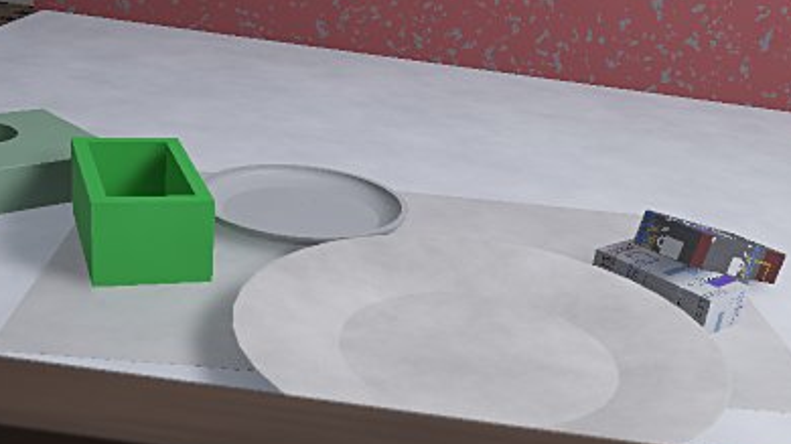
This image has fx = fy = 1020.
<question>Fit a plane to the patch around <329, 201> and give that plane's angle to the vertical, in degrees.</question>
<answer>89 deg</answer>
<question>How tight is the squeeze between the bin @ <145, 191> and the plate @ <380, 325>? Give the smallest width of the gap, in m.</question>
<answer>0.03 metres</answer>
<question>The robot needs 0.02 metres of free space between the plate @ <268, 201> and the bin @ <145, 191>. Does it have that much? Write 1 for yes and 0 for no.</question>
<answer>0</answer>
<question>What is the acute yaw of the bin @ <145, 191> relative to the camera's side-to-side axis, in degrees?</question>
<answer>69 deg</answer>
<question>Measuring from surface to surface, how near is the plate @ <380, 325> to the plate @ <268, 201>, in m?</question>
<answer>0.01 metres</answer>
